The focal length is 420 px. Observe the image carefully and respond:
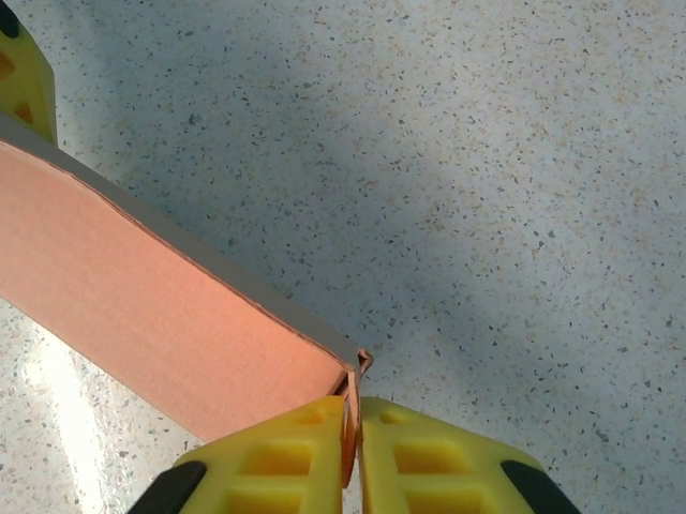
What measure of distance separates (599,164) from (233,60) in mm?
236

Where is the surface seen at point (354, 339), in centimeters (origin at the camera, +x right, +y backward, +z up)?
(0.5, -22.0, -4.1)

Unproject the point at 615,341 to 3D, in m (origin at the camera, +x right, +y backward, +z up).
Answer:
(0.147, -0.225, -0.043)

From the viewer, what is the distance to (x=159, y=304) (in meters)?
0.10

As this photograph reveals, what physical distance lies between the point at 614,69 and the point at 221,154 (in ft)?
0.85

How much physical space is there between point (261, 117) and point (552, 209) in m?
0.18

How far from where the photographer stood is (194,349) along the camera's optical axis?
0.342 ft

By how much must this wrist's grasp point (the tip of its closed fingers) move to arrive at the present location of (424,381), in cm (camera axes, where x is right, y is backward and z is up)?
(4.0, -12.3, -2.7)

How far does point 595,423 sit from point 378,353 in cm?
11.6

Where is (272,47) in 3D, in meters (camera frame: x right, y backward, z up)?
(-0.046, -0.267, 0.137)

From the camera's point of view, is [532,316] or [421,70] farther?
[421,70]

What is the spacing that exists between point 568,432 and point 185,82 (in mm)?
294

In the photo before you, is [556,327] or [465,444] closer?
[465,444]

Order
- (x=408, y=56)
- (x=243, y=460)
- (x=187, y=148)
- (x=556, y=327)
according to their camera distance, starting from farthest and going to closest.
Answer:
(x=408, y=56) > (x=187, y=148) > (x=556, y=327) > (x=243, y=460)

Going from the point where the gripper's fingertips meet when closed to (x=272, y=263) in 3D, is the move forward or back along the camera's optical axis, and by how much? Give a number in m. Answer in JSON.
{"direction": "forward", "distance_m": 0.137}

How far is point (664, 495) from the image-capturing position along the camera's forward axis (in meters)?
0.20

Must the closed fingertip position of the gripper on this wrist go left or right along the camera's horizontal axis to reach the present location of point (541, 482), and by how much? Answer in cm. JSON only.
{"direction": "right", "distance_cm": 2.6}

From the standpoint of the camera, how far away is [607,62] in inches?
10.73

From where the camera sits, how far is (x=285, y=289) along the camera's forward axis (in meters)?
0.23

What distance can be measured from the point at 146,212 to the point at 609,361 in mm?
233

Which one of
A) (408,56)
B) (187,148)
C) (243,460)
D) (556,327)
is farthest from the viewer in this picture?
(408,56)

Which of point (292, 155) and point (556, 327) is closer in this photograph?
point (556, 327)

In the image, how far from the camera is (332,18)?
0.901 ft

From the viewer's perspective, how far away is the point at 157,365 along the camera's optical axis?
104 millimetres

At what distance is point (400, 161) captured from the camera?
0.816ft

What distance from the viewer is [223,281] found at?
0.10m

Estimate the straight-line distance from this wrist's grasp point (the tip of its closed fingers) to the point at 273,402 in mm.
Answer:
22
